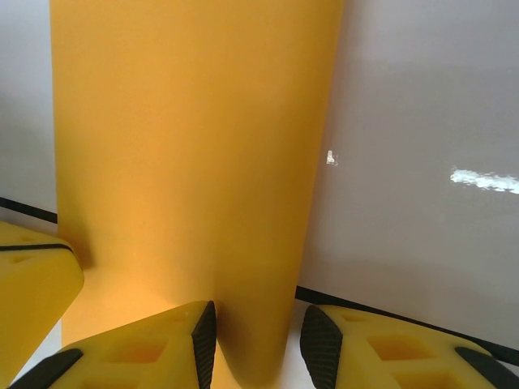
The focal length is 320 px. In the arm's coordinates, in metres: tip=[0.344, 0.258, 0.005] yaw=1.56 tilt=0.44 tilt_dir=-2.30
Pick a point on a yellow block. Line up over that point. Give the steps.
Yellow block: at (190, 103)
Spot straight below the gripper: (266, 316)
Error right in the picture ≈ -0.018 m
Error up in the picture ≈ 0.060 m
Picture right, in the arm's axes = (cos(yaw), sin(yaw)) = (cos(1.56), sin(1.56)) = (0.011, 1.000)
Picture up, in the arm's axes = (-sin(yaw), cos(yaw)) = (-1.000, 0.011)
Move = error right * picture right + error up * picture up = -0.018 * (0.011, 1.000) + 0.060 * (-1.000, 0.011) = (-0.060, -0.017) m
Goal = tip + move = (0.344, 0.258) + (-0.060, -0.017) = (0.284, 0.241) m
Distance to move = sqrt((-0.060)^2 + (-0.017)^2) = 0.062 m
Lined up before the move (within 0.02 m)? 0.062 >= 0.02, so no
